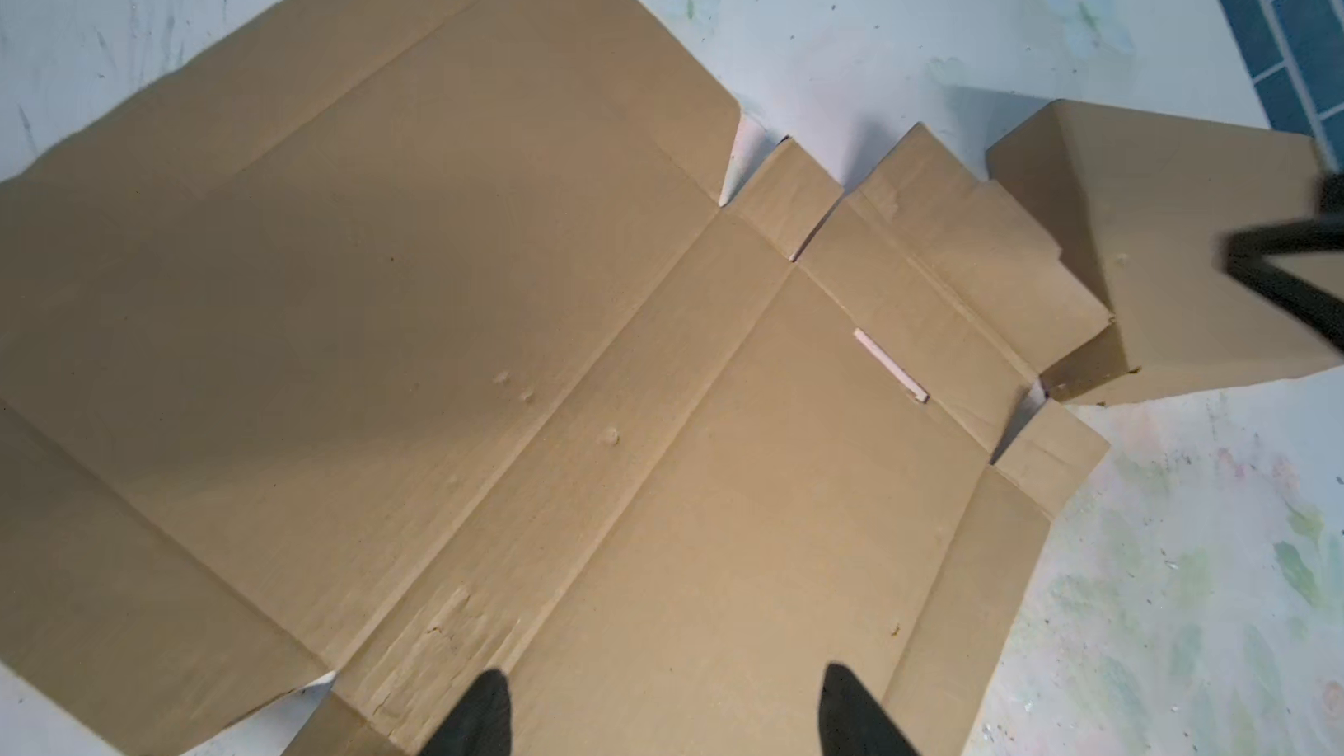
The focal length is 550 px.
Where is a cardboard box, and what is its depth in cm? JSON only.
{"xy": [409, 406], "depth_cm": 23.8}
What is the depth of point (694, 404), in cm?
27.8
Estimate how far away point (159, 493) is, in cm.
20.6
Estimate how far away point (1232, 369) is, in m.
0.35
